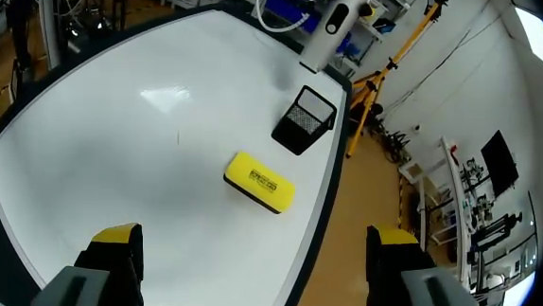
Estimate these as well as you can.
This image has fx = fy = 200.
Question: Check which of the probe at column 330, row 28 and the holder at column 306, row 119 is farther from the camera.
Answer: The holder.

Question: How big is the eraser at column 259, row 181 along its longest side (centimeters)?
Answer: 11.4 cm.

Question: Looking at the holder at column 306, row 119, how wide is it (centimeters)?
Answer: 7.4 cm.

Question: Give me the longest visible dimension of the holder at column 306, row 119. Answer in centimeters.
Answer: 11.9 cm.

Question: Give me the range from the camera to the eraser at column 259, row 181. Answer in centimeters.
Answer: 29.3 cm.

